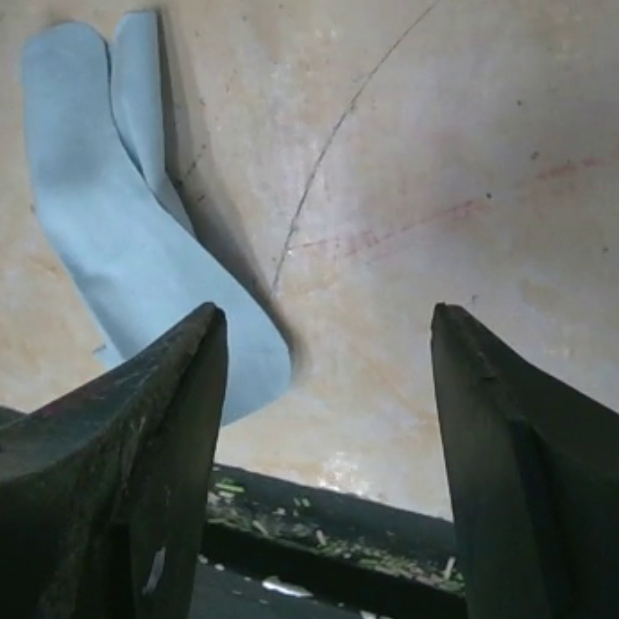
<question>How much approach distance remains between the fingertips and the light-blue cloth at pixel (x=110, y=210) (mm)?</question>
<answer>~52mm</answer>
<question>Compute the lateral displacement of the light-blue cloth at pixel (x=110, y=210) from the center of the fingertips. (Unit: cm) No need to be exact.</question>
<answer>7cm left</answer>
